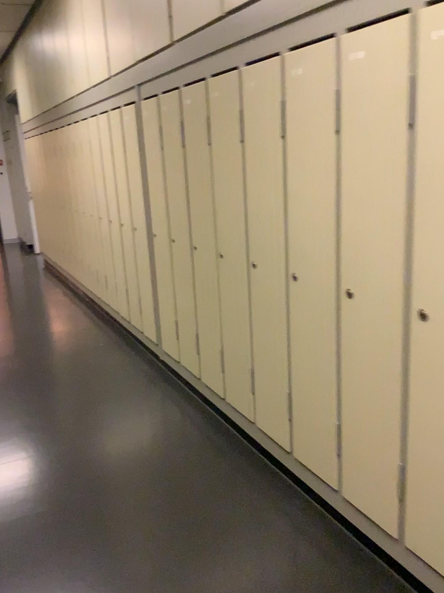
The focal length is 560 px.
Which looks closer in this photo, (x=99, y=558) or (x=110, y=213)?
(x=99, y=558)

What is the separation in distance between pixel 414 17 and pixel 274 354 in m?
1.38

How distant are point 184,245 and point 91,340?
1.74m

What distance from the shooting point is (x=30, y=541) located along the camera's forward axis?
2.17 m

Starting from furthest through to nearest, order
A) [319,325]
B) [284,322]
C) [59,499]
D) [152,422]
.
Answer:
[152,422]
[59,499]
[284,322]
[319,325]

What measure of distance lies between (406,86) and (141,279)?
266cm

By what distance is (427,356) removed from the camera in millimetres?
1608

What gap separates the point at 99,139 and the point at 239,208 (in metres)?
2.37

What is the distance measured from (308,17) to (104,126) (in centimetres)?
274

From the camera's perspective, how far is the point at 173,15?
2704 millimetres

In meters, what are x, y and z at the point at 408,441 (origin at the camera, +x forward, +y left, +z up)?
(1.71, -0.56, -0.44)

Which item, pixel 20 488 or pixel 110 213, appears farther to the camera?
pixel 110 213

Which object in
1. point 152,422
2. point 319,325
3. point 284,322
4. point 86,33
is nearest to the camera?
point 319,325

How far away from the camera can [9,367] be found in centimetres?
404

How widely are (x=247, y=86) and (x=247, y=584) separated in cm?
186

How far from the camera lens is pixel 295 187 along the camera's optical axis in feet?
6.66

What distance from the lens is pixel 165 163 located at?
319 centimetres

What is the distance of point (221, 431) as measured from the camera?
2.98m

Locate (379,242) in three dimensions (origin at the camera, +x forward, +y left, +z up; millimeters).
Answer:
(1713, -478, 162)

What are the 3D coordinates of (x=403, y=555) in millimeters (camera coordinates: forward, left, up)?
(1855, -593, -843)

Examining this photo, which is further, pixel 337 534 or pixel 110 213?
pixel 110 213

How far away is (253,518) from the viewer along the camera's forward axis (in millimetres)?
2264

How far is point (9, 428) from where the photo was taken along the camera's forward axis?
3.11 m
